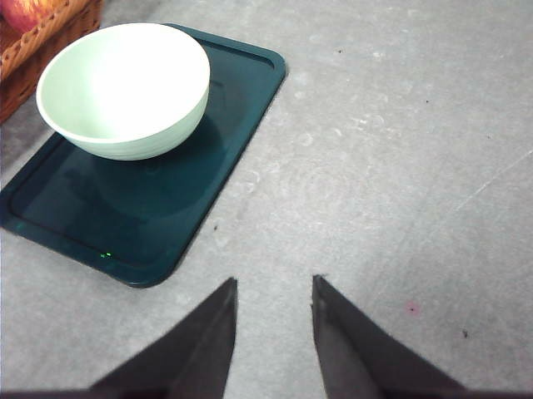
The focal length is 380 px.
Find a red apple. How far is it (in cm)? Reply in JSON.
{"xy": [22, 14], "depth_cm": 35.3}
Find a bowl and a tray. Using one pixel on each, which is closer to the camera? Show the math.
Bowl: pixel (125, 91), depth ≈ 34.6 cm
Tray: pixel (122, 218), depth ≈ 29.9 cm
Compare the depths: 29.9 < 34.6
Closer to the camera: tray
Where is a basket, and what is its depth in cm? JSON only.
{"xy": [27, 54], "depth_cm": 31.7}
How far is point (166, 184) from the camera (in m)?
0.316
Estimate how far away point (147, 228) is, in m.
0.295
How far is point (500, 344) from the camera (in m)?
0.256
